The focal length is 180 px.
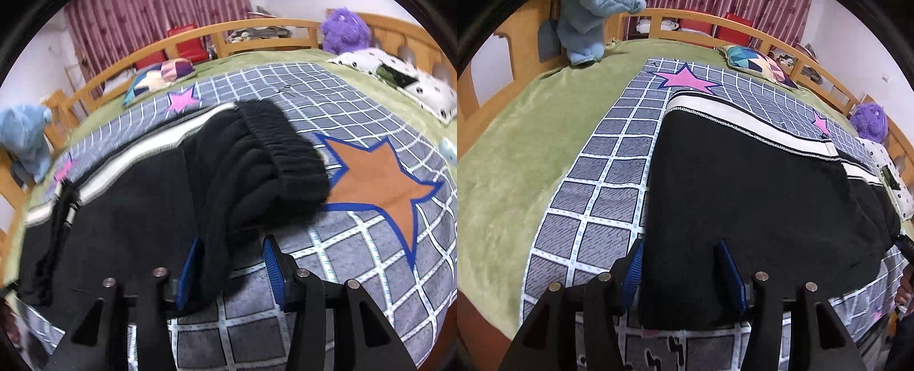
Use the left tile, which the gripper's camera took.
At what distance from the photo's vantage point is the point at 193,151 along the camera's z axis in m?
0.17

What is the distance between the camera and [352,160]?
171mm

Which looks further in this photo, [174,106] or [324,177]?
[174,106]

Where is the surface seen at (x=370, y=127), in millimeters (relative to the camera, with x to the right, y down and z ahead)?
(221, -107, 203)

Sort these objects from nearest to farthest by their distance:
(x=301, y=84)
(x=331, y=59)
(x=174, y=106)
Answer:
(x=301, y=84), (x=174, y=106), (x=331, y=59)

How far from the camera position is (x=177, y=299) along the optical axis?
6.3 cm

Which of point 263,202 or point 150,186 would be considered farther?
point 150,186

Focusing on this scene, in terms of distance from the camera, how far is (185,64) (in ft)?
2.05

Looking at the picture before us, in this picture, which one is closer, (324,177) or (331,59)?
(324,177)

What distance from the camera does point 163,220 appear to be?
15.8cm

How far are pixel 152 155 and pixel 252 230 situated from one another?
158 millimetres

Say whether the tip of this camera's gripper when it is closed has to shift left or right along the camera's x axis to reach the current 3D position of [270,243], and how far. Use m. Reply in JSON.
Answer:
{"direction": "right", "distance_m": 0.024}

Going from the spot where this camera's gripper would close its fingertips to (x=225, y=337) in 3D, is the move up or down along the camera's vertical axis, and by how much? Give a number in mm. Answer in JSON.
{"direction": "down", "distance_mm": 66}

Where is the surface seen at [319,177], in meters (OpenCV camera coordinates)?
(0.067, -0.013, 0.125)

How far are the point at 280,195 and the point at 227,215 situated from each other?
0.123 feet

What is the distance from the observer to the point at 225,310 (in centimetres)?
11.0

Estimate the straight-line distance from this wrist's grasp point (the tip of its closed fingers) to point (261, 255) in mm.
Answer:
24

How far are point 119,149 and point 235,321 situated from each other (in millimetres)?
277

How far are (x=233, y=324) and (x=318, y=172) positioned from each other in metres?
0.13

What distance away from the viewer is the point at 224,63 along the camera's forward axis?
718 mm

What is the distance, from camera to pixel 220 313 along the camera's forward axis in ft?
0.36

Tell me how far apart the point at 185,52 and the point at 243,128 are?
2.18 meters

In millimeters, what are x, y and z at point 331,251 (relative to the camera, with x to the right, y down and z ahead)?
(77, 44, 116)

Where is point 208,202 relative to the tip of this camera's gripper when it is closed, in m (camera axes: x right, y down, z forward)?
(-0.020, -0.030, 0.010)

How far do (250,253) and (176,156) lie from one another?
0.13 metres

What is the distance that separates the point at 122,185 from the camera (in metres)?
0.20

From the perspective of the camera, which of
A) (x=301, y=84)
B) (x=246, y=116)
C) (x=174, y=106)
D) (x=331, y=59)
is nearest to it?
(x=246, y=116)
